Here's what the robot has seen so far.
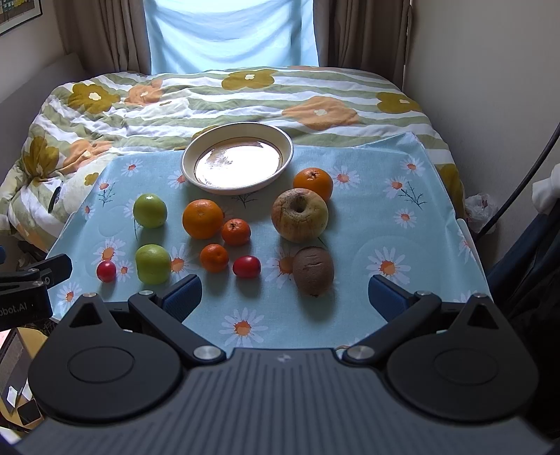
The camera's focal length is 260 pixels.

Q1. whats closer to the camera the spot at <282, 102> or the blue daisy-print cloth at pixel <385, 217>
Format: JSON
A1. {"estimate": "blue daisy-print cloth at pixel <385, 217>"}

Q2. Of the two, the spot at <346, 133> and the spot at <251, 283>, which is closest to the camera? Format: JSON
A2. {"estimate": "spot at <251, 283>"}

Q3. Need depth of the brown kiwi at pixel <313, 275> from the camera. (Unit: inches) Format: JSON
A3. {"estimate_in": 11.4}

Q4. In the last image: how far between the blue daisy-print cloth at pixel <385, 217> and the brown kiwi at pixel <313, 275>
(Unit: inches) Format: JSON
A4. {"estimate_in": 6.6}

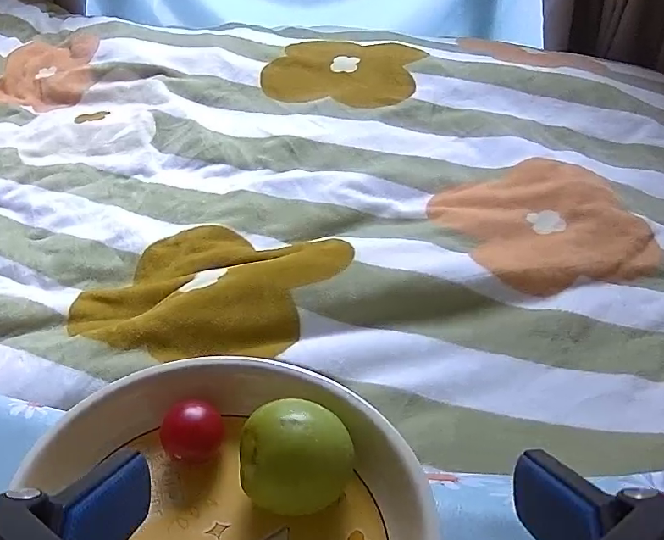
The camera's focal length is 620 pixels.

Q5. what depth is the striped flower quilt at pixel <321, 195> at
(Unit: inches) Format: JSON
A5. {"estimate_in": 31.2}

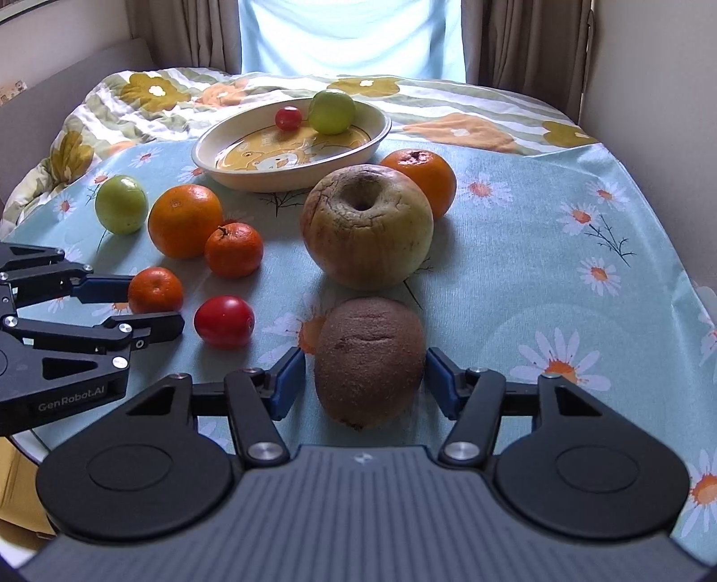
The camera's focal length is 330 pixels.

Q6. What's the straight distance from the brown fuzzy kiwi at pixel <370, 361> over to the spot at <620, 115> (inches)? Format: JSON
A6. {"estimate_in": 49.2}

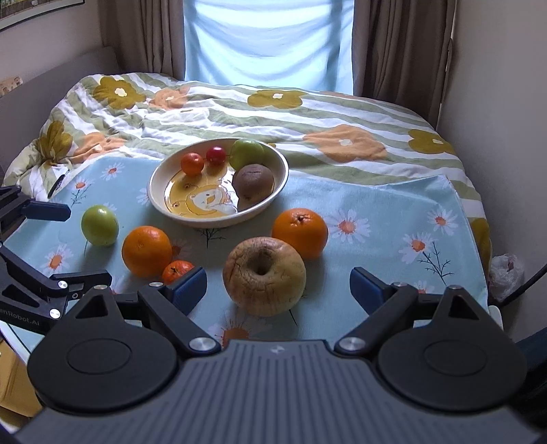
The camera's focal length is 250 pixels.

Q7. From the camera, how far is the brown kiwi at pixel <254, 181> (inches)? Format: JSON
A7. {"estimate_in": 12.6}

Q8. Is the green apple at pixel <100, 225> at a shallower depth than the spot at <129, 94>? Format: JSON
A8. {"estimate": true}

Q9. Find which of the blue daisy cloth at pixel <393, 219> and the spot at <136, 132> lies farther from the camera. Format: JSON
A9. {"estimate": "spot at <136, 132>"}

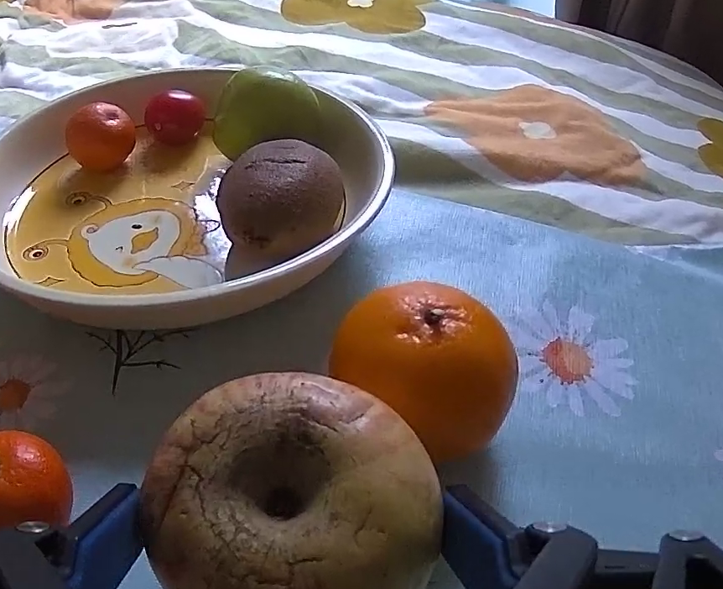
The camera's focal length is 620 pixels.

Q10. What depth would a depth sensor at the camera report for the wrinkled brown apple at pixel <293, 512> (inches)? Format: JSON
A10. {"estimate_in": 4.5}

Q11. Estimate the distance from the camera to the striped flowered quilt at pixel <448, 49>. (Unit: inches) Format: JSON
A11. {"estimate_in": 36.8}

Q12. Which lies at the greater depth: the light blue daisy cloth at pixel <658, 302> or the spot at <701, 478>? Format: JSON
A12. {"estimate": "light blue daisy cloth at pixel <658, 302>"}

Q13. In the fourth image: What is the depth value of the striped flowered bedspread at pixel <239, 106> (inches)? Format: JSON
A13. {"estimate_in": 41.8}

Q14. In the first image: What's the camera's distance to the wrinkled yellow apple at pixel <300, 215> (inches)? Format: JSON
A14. {"estimate_in": 12.5}

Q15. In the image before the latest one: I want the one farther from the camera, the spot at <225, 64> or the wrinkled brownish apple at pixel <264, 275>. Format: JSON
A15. {"estimate": "spot at <225, 64>"}

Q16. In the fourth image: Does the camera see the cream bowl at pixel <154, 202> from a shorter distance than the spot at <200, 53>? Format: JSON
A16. {"estimate": true}

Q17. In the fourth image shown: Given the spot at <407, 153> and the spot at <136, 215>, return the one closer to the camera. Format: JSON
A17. {"estimate": "spot at <136, 215>"}

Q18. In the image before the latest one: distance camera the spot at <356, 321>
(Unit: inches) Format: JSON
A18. {"estimate_in": 8.8}

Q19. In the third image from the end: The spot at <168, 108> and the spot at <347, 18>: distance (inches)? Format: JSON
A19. {"estimate_in": 35.7}

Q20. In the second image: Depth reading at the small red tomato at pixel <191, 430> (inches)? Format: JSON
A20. {"estimate_in": 11.6}

